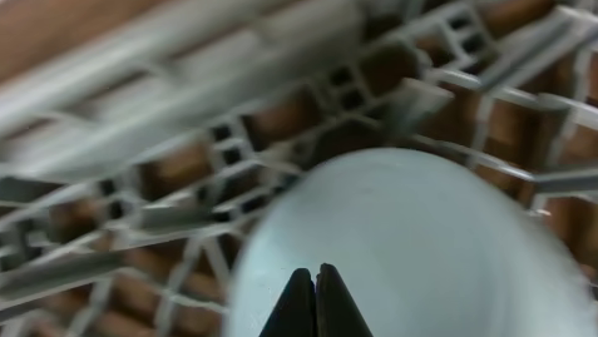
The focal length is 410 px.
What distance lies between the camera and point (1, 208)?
0.217 metres

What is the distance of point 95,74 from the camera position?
13.9cm

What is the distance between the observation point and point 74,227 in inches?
8.70

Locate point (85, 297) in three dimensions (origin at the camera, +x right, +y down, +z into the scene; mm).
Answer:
(-112, 68, 218)

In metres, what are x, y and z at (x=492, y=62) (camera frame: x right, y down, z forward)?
(0.099, -0.055, 0.205)

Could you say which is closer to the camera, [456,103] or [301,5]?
[301,5]

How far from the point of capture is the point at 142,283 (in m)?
0.213

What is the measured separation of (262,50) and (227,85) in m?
0.024

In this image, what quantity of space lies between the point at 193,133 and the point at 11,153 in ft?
0.262

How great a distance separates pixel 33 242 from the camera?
22.1 cm

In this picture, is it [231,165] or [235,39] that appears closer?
[235,39]

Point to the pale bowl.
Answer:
(411,267)

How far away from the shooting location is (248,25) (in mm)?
153

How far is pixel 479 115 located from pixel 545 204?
0.056m

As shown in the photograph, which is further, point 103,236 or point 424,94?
point 103,236

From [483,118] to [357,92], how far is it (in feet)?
0.214

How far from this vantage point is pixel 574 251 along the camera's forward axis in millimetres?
201

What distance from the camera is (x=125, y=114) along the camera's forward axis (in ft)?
0.558
